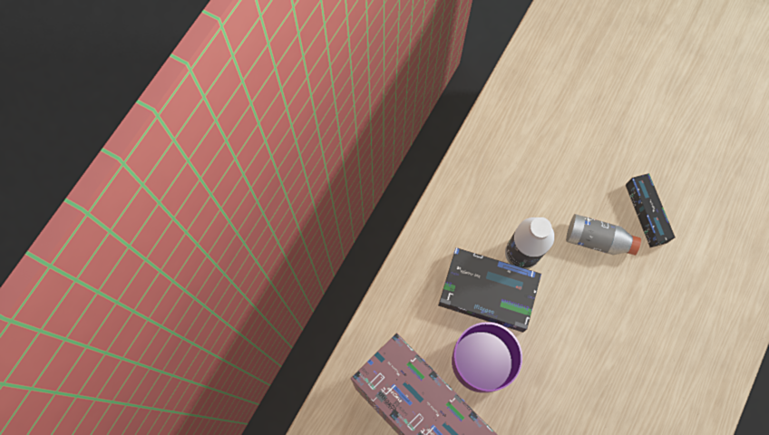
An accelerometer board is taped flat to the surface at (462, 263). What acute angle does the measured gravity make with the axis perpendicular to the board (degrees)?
0
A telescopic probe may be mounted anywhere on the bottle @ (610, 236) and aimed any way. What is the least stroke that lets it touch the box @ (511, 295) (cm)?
7.2
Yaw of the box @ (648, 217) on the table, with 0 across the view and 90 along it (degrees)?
75
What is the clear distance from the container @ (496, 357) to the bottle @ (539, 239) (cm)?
11.2
